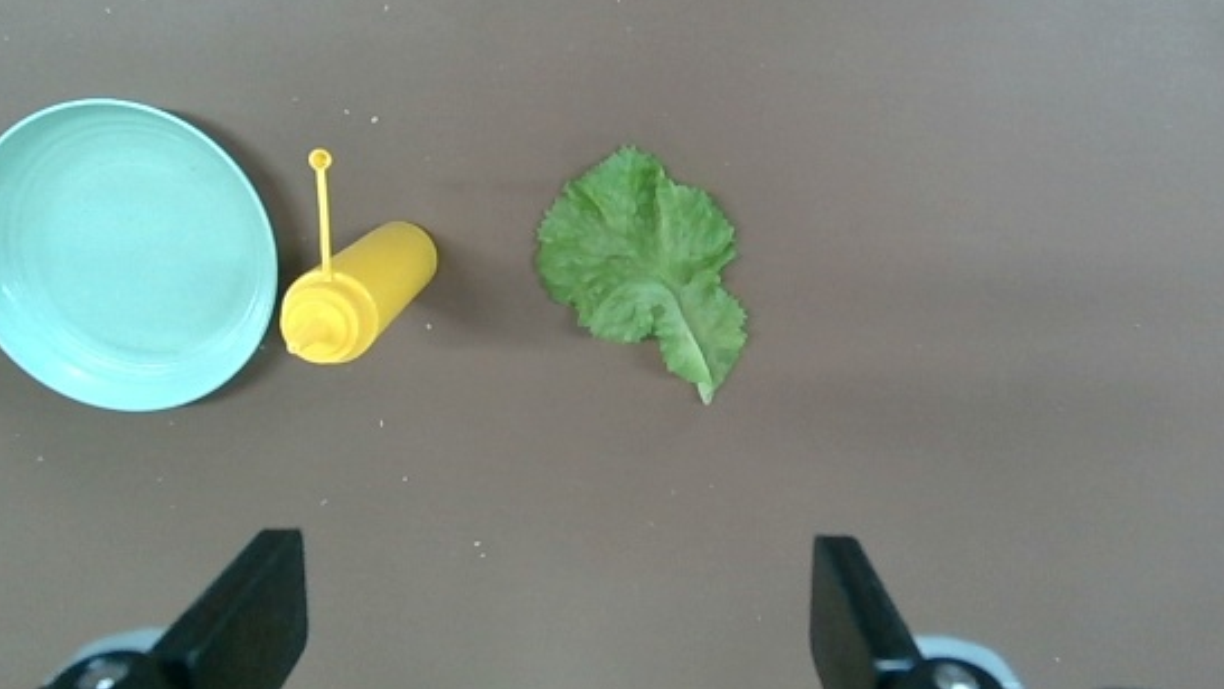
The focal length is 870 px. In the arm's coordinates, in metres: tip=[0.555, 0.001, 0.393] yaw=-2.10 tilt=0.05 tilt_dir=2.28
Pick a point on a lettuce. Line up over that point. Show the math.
Lettuce: pixel (634, 247)
Going straight down, the gripper lands at: (609, 236)
Offset right in the image: about 0.015 m
Offset up in the image: about -0.006 m
Image right, in the arm's axes = (cos(yaw), sin(yaw)) = (cos(-2.10), sin(-2.10)) = (-0.505, -0.863)
Image up, in the arm's axes = (-sin(yaw), cos(yaw)) = (0.863, -0.505)
Move = offset right * image right + offset up * image up = 0.015 * (-0.505, -0.863) + (-0.006) * (0.863, -0.505) = (-0.013, -0.010) m
New position = tip + move = (0.555, 0.001) + (-0.013, -0.010) = (0.542, -0.009) m
Length of the move = sqrt((-0.013)^2 + (-0.010)^2) = 0.016 m
Lined up already (within 0.02 m)? 0.016 < 0.02, so yes
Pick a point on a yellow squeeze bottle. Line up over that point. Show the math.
Yellow squeeze bottle: pixel (341, 305)
Going straight down, the gripper lands at: (609, 236)
Offset right in the image: about -0.124 m
Offset up in the image: about -0.009 m
Image right, in the arm's axes = (cos(yaw), sin(yaw)) = (cos(-2.10), sin(-2.10)) = (-0.505, -0.863)
Image up, in the arm's axes = (-sin(yaw), cos(yaw)) = (0.863, -0.505)
Move = offset right * image right + offset up * image up = -0.124 * (-0.505, -0.863) + (-0.009) * (0.863, -0.505) = (0.055, 0.112) m
New position = tip + move = (0.555, 0.001) + (0.055, 0.112) = (0.610, 0.113) m
Length of the move = sqrt(0.055^2 + 0.112^2) = 0.125 m
Lined up already (within 0.02 m)? 0.125 >= 0.02, so no
